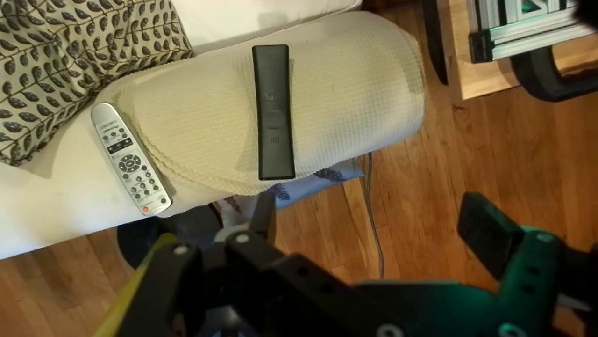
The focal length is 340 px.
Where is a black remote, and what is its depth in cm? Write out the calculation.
Pixel: (271, 55)
Opposite edges: (270, 45), (277, 179)
Apparent size = √((277 − 270)² + (179 − 45)²) = 134 px
Physical size ≈ 18.7 cm
Depth = focal length × physical size / apparent size = 340 × 18.7 / 134 = 47.4 cm
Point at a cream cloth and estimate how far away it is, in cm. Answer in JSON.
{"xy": [185, 99], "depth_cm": 50.1}
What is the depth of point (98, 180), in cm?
49.2
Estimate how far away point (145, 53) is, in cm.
59.4
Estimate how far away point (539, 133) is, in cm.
126.3
